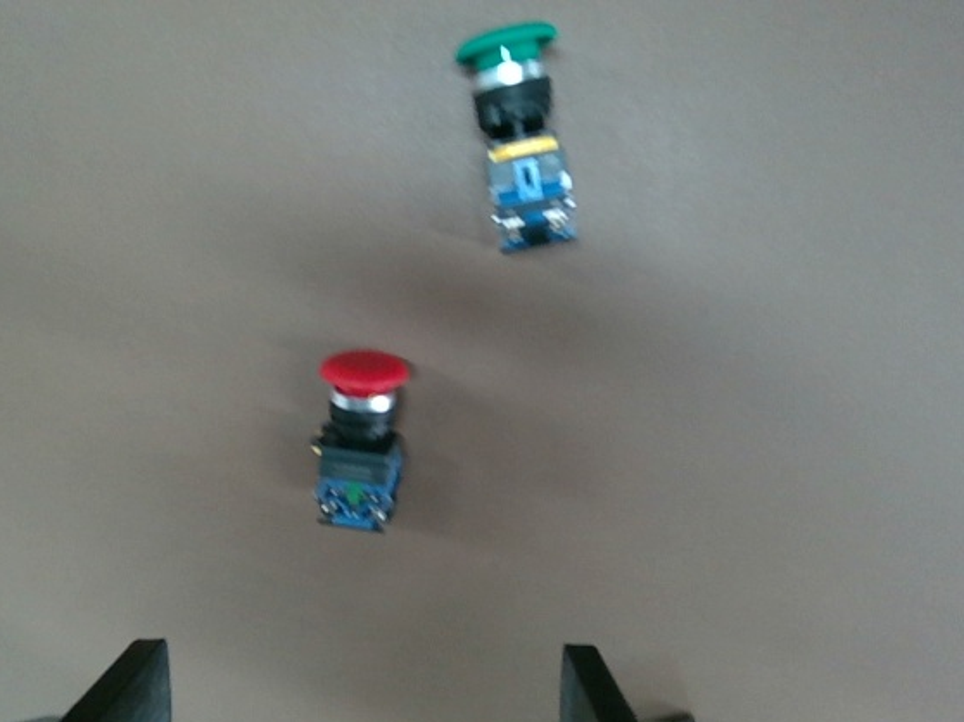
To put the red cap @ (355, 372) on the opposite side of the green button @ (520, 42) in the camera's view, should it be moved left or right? right
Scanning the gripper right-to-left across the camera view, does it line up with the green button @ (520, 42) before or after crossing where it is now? before
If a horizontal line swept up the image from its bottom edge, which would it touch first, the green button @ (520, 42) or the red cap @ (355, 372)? the red cap
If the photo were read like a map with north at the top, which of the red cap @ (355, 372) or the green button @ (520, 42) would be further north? the green button
